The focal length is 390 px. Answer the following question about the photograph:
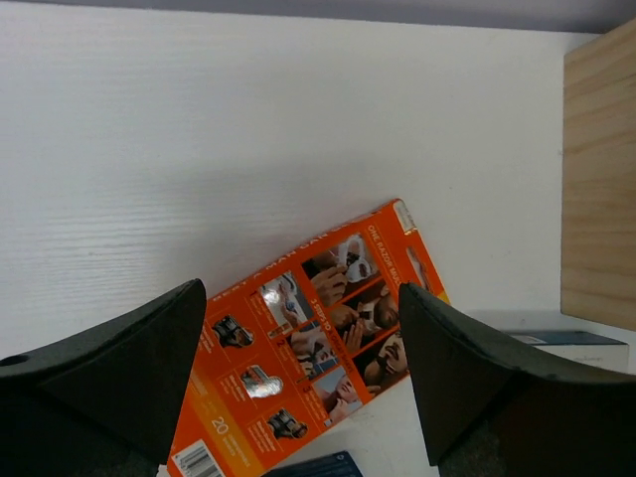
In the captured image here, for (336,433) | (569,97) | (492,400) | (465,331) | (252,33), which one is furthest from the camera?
(569,97)

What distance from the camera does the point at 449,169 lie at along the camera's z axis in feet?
0.877

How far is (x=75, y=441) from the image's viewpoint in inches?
2.75

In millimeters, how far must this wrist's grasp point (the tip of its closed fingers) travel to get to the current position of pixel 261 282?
71

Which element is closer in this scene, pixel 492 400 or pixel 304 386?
pixel 492 400

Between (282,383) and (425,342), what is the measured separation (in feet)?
0.419

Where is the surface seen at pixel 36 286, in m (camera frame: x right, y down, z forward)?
(-0.151, 0.024, 0.208)

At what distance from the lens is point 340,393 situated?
0.746 feet

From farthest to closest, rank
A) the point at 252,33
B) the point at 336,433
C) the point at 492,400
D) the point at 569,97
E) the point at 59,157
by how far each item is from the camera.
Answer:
the point at 569,97 → the point at 336,433 → the point at 252,33 → the point at 59,157 → the point at 492,400

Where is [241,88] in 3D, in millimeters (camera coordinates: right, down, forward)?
(-44, -91, 230)

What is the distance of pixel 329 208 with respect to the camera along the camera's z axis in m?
0.247

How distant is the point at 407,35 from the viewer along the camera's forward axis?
10.07 inches

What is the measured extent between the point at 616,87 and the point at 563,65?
0.159 ft

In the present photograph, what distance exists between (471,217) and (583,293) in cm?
10.0

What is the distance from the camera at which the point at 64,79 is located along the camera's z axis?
0.207 m

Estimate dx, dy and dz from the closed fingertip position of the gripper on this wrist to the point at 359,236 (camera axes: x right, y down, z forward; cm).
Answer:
(3.0, -2.1, 7.8)

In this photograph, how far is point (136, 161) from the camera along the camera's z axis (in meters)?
0.218

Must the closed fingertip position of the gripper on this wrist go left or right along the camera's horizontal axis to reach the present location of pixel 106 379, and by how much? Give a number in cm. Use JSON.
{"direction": "left", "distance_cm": 3.8}

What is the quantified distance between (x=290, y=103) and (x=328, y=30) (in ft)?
0.175

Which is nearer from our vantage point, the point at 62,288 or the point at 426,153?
the point at 62,288

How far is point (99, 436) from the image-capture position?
0.078m

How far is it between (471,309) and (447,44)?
0.603 feet

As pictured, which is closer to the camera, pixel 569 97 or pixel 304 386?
pixel 304 386

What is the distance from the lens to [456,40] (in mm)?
265

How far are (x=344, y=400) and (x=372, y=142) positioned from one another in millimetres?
160

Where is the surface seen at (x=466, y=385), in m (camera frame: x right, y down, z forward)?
(0.032, 0.030, 0.082)

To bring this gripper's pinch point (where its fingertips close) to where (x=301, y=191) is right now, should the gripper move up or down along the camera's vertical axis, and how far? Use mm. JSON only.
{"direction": "up", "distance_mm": 49}
